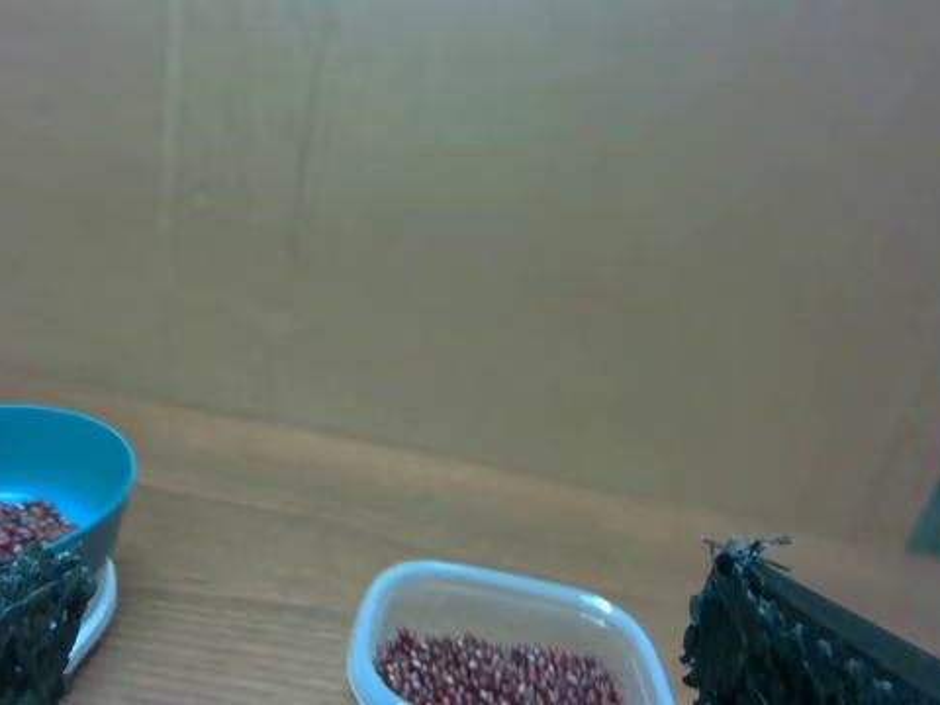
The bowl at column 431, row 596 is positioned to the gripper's right.
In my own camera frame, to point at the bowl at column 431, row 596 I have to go down.
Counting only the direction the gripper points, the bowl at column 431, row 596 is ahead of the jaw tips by 20.8cm.
